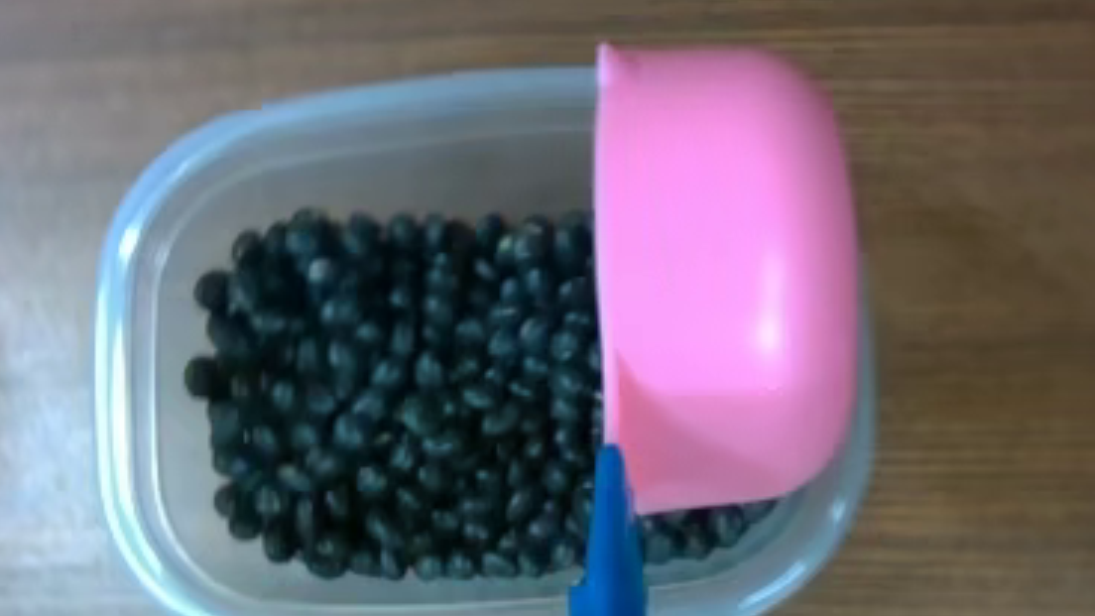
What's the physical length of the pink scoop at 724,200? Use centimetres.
6.6
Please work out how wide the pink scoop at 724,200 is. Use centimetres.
3.5
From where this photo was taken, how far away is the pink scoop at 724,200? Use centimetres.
12.8
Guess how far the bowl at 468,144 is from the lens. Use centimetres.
21.1
